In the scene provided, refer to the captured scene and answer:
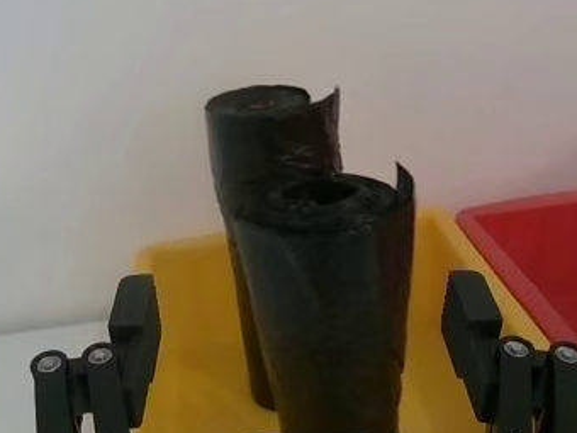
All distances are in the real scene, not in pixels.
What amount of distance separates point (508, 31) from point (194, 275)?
0.783 feet

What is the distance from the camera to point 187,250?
1.344 ft

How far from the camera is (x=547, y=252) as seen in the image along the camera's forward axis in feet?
1.399

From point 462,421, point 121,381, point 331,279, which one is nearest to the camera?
point 121,381

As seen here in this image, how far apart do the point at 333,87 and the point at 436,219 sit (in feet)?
0.330

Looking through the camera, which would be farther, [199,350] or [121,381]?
[199,350]

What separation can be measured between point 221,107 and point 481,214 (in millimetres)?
184

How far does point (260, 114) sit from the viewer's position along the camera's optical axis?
0.302 metres

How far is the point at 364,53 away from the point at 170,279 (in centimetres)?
17.8

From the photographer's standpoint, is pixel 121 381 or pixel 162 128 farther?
pixel 162 128

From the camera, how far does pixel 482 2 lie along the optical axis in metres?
0.388

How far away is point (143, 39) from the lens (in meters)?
0.362

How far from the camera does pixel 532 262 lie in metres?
0.427

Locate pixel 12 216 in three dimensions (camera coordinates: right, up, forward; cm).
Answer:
(-16.4, 0.0, 39.4)

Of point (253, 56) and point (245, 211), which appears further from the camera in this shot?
point (253, 56)

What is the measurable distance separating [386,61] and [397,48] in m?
0.010

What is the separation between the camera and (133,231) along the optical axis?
407mm

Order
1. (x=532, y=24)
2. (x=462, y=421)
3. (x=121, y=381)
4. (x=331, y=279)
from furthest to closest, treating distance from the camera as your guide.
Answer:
1. (x=532, y=24)
2. (x=462, y=421)
3. (x=331, y=279)
4. (x=121, y=381)

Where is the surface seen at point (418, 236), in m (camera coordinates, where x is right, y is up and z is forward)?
(0.081, -0.013, 0.416)

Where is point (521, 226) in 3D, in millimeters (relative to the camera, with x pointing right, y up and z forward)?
(145, -7, 416)

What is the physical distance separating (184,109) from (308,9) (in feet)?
0.291

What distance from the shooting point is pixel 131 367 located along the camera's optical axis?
154 mm

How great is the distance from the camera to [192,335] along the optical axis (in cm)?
41.9
